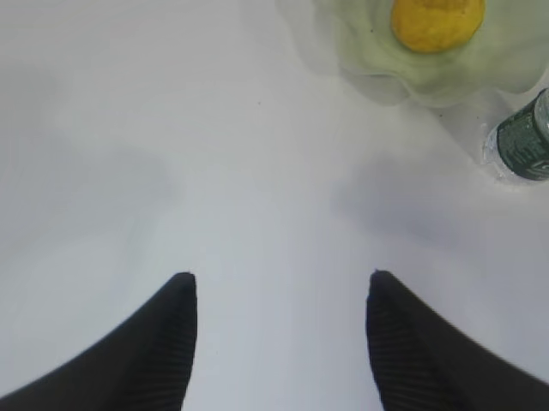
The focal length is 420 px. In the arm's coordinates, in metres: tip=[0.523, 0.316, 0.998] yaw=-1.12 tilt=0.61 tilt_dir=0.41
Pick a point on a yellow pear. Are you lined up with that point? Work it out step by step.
Yellow pear: pixel (430, 26)
Going straight down, the gripper lands at: (269, 297)
Offset right in the picture ~ 0.128 m
Offset up in the picture ~ 0.218 m
Picture right, in the arm's axes = (cos(yaw), sin(yaw)) = (cos(-1.12), sin(-1.12)) = (0.436, -0.900)
Picture up, in the arm's axes = (-sin(yaw), cos(yaw)) = (0.900, 0.436)
Move = offset right * picture right + offset up * picture up = 0.128 * (0.436, -0.900) + 0.218 * (0.900, 0.436) = (0.252, -0.020) m
New position = tip + move = (0.523, 0.316) + (0.252, -0.020) = (0.775, 0.296) m
Length of the move = sqrt(0.252**2 + (-0.020)**2) = 0.253 m
Lined up (within 0.02 m)? 0.253 >= 0.02, so no
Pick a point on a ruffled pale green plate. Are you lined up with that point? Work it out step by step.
Ruffled pale green plate: pixel (506, 57)
Going straight down, the gripper lands at: (269, 297)
Offset right in the picture ~ 0.201 m
Offset up in the picture ~ 0.204 m
Picture right, in the arm's axes = (cos(yaw), sin(yaw)) = (cos(-1.12), sin(-1.12)) = (0.436, -0.900)
Picture up, in the arm's axes = (-sin(yaw), cos(yaw)) = (0.900, 0.436)
Move = offset right * picture right + offset up * picture up = 0.201 * (0.436, -0.900) + 0.204 * (0.900, 0.436) = (0.271, -0.092) m
New position = tip + move = (0.523, 0.316) + (0.271, -0.092) = (0.794, 0.224) m
Length of the move = sqrt(0.271**2 + (-0.092)**2) = 0.286 m
Lined up (within 0.02 m)? 0.286 >= 0.02, so no
